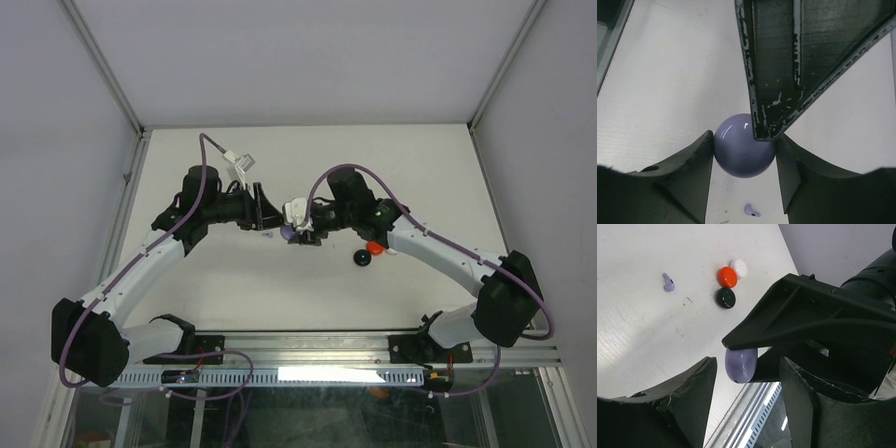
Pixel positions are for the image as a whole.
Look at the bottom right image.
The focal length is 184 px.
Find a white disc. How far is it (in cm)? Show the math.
Location: (738, 268)
Endpoints: (733, 259), (745, 276)
Size in pixels = √((745 − 733)² + (276 − 259)²) = 21 px
Actual size ≈ 4.8 cm
Distance = focal length × actual size ÷ size in pixels = 184 × 4.8 ÷ 21 = 42.1 cm
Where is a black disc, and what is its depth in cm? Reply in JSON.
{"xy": [725, 297], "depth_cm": 40.1}
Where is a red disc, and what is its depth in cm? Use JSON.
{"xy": [727, 276], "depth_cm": 41.1}
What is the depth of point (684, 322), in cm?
34.4
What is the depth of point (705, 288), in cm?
38.6
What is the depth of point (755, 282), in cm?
51.6
